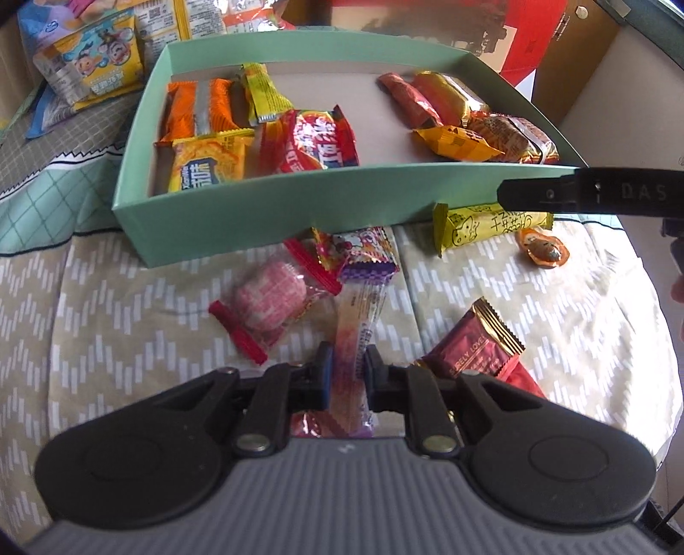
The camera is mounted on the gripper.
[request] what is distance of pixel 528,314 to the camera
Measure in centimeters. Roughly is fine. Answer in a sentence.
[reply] The depth of pixel 528,314 is 21 centimeters.
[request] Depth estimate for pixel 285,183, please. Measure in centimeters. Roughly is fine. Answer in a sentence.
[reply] From where the picture was taken, pixel 285,183 is about 15 centimeters away.
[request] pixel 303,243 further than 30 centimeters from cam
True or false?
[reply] False
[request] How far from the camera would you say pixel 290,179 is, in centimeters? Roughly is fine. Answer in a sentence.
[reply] Along the camera's viewing axis, pixel 290,179 is 15 centimeters out.
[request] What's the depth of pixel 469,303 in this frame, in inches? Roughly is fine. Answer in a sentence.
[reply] Looking through the camera, pixel 469,303 is about 8 inches away.
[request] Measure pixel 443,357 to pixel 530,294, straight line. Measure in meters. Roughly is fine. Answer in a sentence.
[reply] Measured in 3D, the distance from pixel 443,357 to pixel 530,294 is 0.10 meters.
